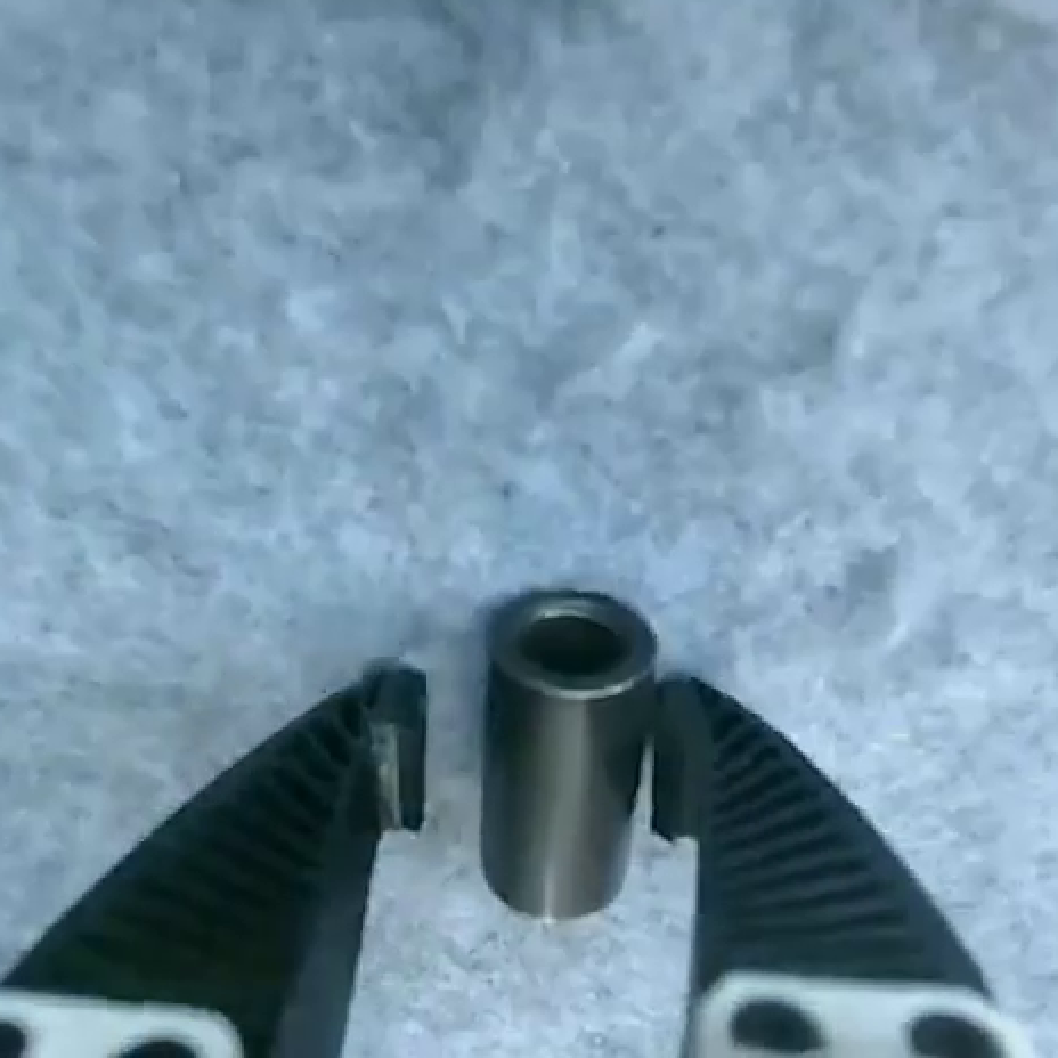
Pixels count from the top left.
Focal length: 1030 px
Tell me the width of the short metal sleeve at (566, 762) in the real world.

Around 1.7 cm, I'd say.

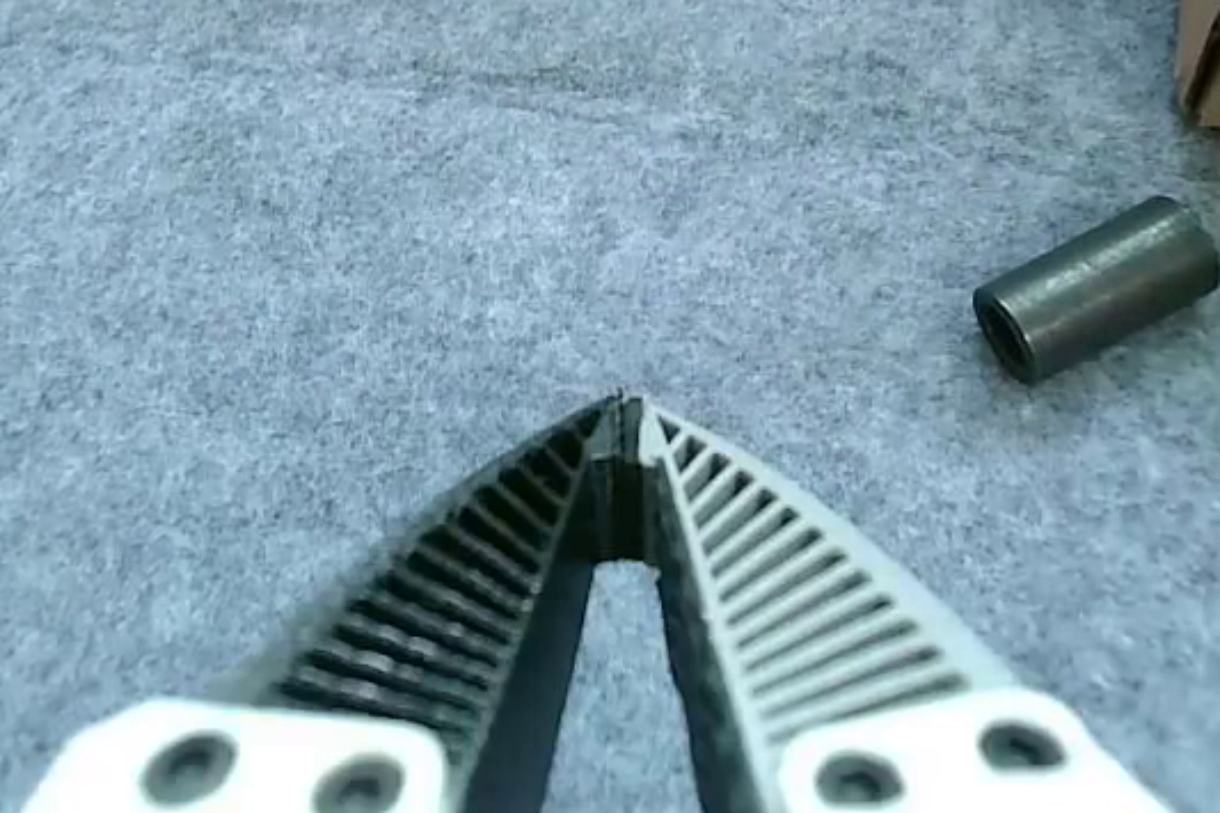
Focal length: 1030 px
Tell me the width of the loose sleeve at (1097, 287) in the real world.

Around 1.6 cm, I'd say.

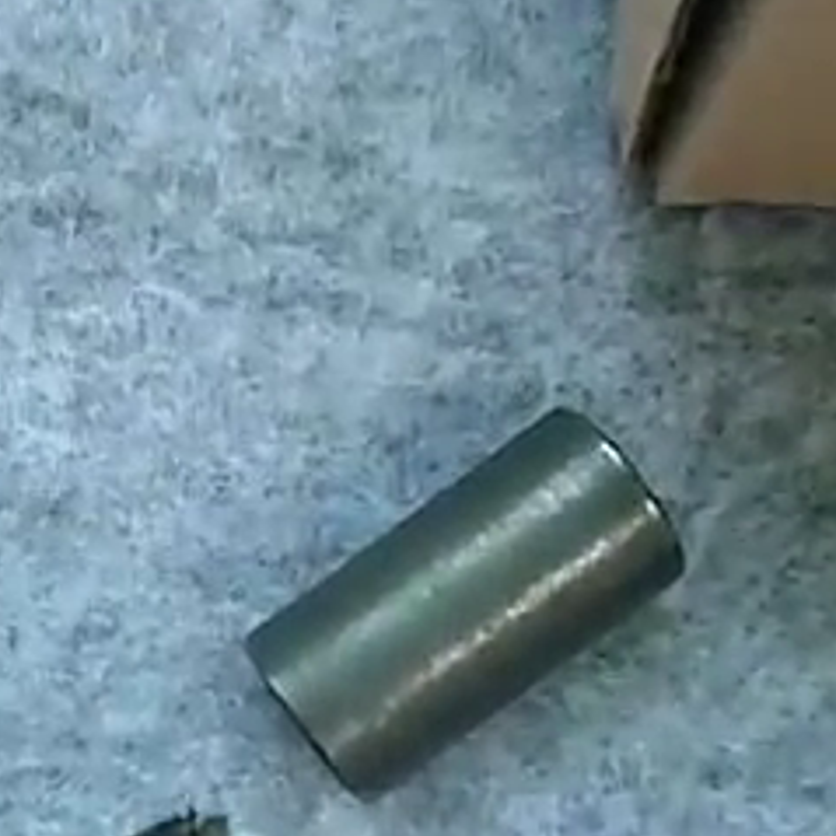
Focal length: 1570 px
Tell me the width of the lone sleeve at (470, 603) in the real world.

Around 1.7 cm, I'd say.

